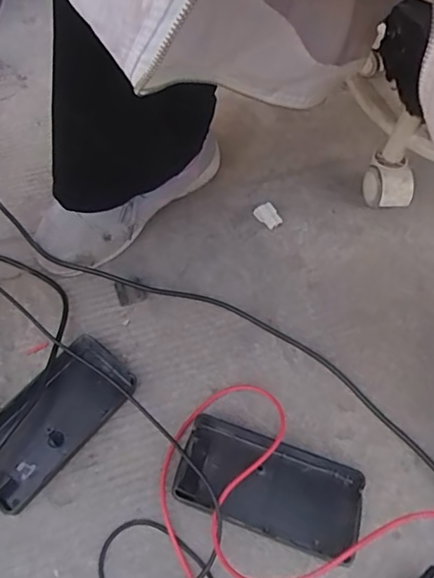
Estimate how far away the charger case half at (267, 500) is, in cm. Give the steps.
Endpoints: (182, 455), (361, 522)
Real size ≈ 15.6 cm
Size in pixels = √((361 - 182)² + (522 - 455)²) = 191 px
Focal length ≈ 520 px
Depth = focal length · real size / size in pixels = 520 · 15.6 / 191 = 42.5 cm
